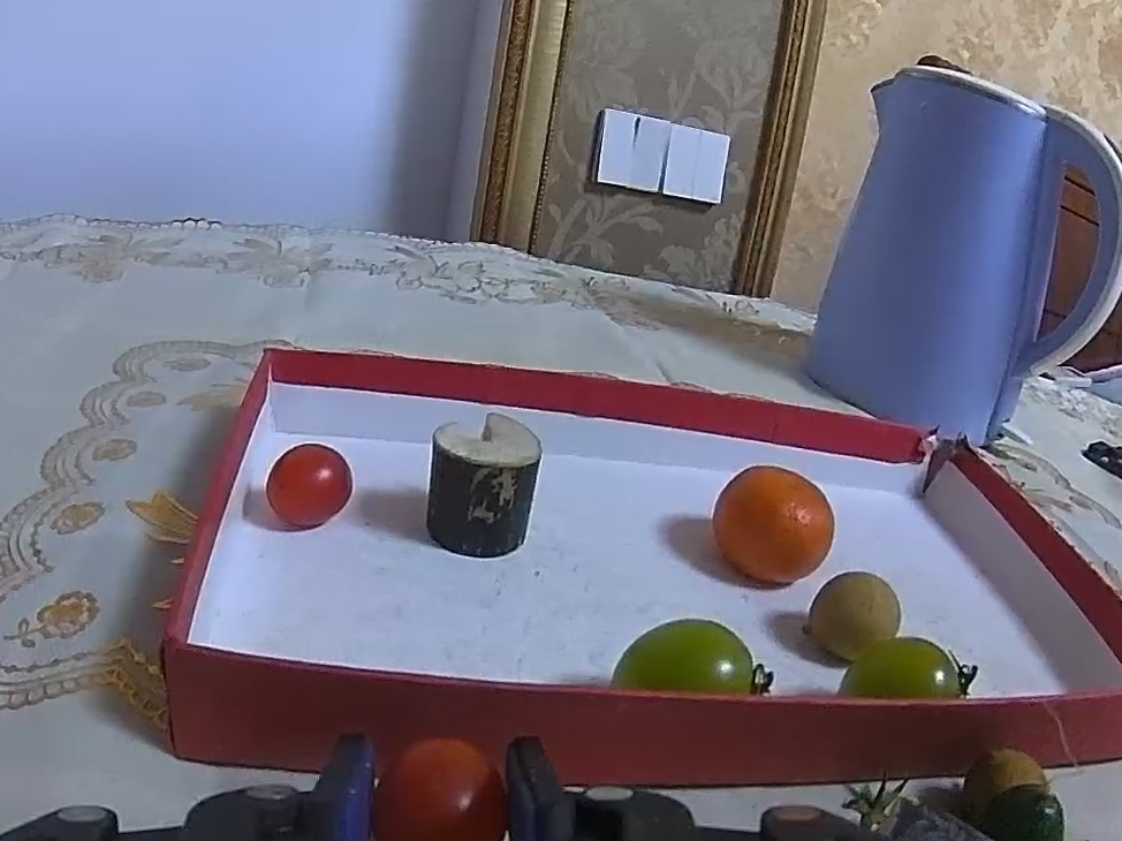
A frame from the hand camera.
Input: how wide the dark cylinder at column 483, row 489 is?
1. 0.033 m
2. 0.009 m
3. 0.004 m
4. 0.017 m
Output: 1
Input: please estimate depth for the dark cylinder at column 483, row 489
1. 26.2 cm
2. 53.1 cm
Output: 1
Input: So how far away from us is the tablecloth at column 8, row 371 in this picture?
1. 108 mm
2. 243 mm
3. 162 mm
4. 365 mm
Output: 4
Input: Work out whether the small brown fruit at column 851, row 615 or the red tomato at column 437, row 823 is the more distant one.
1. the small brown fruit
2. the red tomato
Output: 1
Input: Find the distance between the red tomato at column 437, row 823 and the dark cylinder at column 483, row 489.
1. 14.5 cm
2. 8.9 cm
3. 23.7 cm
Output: 1
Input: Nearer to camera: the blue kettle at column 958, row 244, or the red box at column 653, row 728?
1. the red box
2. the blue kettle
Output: 1
